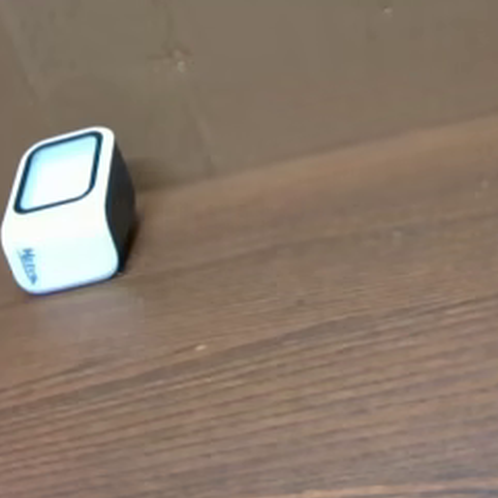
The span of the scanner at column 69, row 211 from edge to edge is 11.7 centimetres.
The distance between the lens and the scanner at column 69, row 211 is 52.6 centimetres.
